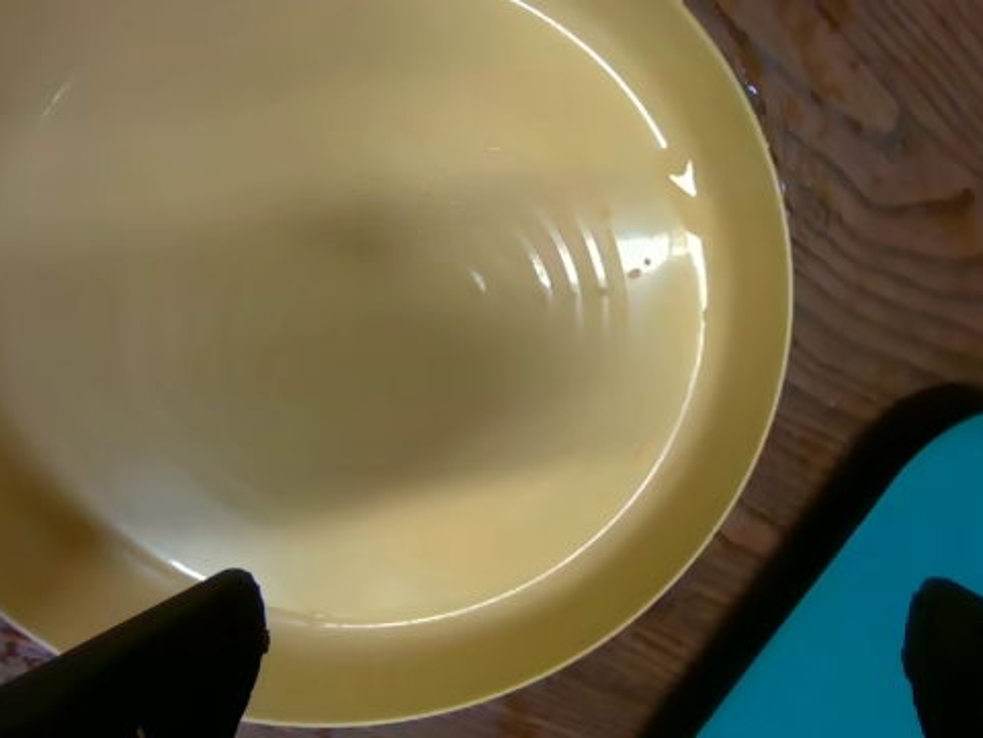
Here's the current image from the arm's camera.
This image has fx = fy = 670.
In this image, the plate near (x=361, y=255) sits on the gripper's left.
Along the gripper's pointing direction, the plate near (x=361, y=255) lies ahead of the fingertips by 8.5cm.
